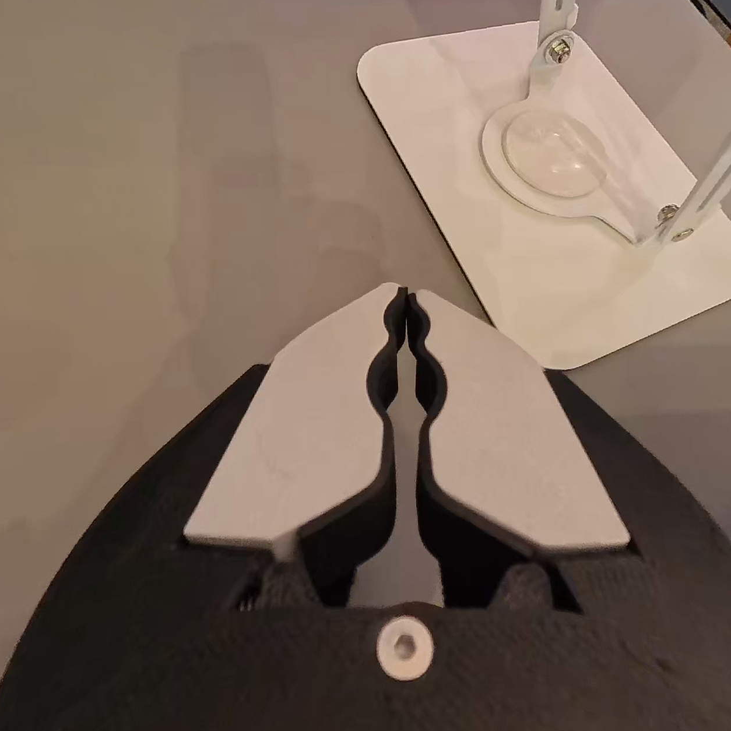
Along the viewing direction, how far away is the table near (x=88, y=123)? 239mm.
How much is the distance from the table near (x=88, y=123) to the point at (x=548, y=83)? 262mm.
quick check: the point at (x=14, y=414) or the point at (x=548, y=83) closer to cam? The point at (x=14, y=414).
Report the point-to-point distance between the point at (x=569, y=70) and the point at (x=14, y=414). 351mm.
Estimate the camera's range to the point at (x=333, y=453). 80mm.
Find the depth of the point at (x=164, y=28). 265mm.
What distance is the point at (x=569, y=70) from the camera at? 280mm.
